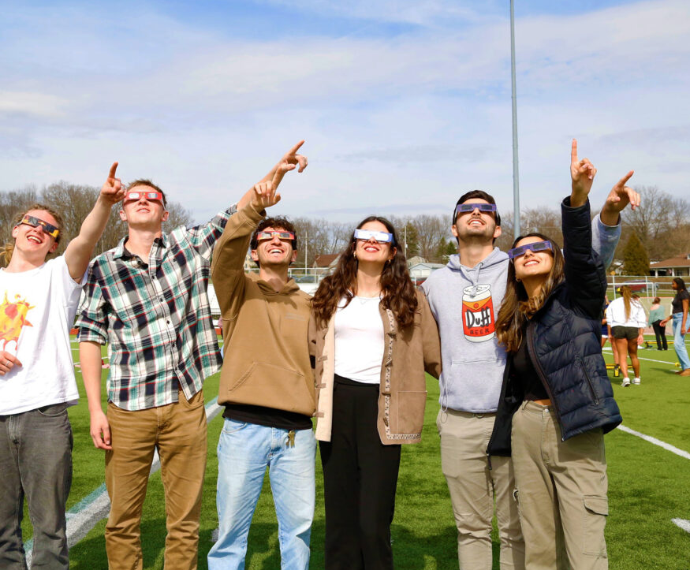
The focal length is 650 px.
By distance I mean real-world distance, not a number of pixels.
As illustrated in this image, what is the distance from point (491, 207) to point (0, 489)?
2891mm

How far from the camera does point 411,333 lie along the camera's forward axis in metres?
3.45

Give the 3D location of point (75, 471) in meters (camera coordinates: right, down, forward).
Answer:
(-2.66, 1.84, 6.38)

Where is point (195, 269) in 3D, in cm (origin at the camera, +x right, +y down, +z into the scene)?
(-83, -9, 355)

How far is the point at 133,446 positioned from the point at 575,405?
2.19m

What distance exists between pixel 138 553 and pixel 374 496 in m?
1.28

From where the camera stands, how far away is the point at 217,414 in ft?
30.6

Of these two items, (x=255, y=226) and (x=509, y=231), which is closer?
(x=255, y=226)

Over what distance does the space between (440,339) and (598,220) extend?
1.05m

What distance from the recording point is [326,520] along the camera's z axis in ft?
10.9

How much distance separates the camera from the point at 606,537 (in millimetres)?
4676

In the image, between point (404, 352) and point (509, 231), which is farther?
point (509, 231)

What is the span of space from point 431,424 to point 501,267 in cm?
566

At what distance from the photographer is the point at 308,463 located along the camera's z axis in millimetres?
3312

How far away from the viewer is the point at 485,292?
353cm

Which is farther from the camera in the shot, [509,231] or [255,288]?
[509,231]

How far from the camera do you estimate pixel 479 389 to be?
3432 millimetres

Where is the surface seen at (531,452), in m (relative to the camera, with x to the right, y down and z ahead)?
(0.91, 0.82, 3.21)

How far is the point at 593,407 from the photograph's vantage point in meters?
3.00

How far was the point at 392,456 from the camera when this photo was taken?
3306 mm

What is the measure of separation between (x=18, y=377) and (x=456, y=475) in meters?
2.26
